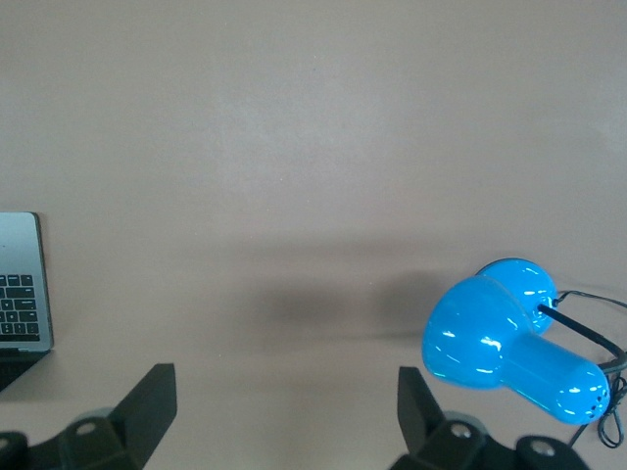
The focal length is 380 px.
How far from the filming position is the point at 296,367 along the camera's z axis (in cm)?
58.5

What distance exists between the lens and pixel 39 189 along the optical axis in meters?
0.540

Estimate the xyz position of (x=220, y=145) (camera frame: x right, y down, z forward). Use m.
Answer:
(-0.134, -0.129, 0.534)

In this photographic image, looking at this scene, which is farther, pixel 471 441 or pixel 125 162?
pixel 125 162

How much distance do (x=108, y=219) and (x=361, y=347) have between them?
422 millimetres

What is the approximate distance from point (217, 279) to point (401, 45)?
1.383 ft

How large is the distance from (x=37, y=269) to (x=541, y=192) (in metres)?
0.744

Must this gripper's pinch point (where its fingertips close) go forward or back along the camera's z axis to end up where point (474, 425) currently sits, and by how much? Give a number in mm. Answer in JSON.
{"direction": "back", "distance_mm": 57}

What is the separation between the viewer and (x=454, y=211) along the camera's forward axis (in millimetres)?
553

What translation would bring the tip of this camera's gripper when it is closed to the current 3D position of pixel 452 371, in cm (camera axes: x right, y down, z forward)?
(13.4, 6.3, 17.9)

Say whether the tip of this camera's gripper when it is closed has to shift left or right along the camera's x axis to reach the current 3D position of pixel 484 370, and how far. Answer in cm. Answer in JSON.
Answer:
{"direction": "right", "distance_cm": 15.7}

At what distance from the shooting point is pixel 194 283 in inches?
22.18

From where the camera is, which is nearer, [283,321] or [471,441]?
[471,441]

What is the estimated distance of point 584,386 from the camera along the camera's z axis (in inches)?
10.98

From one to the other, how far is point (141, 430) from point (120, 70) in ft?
1.764

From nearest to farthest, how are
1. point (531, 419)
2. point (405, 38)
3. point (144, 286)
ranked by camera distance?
point (405, 38)
point (144, 286)
point (531, 419)

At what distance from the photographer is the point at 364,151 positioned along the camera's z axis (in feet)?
1.766

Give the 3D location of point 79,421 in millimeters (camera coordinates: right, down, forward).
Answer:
(-66, 52, 105)

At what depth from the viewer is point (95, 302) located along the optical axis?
22.26 inches

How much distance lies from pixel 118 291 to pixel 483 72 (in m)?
0.615

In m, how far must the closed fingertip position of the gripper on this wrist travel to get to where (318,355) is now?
0.438

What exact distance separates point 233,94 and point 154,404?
1.557ft

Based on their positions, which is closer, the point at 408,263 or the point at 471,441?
the point at 471,441

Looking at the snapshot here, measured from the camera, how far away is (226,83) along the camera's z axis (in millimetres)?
522

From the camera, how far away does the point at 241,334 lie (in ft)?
1.891

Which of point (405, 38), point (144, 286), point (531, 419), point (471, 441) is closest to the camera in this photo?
point (471, 441)

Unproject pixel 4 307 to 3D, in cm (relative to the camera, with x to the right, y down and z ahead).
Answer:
(-46.1, 10.6, 55.5)
